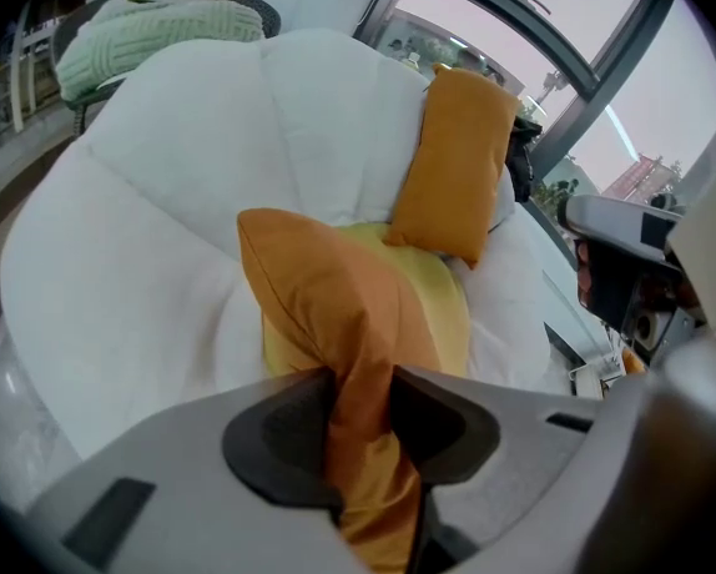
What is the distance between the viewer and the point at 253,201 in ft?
0.702

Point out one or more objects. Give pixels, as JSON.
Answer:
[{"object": "green blanket", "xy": [161, 31]}]

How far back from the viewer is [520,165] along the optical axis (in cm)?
36.6

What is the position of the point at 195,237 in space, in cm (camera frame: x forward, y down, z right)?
(16.5, -5.2, -17.9)

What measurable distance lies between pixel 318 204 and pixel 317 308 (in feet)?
0.918

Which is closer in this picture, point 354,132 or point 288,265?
point 288,265

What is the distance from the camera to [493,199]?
10.59 inches

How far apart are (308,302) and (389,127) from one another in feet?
1.285

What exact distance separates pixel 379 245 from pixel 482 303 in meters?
0.237

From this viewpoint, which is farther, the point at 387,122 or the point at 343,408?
the point at 387,122

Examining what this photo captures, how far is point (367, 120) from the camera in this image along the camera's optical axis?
27.6 centimetres

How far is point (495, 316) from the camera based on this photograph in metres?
0.314

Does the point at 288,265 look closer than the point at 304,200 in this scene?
Yes

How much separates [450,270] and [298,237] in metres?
0.393

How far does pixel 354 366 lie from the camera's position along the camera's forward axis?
0.083 m

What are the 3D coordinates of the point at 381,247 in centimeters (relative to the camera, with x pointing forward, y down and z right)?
(34.0, -7.3, 4.3)

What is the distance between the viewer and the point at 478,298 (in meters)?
0.347

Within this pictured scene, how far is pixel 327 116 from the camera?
0.238 metres
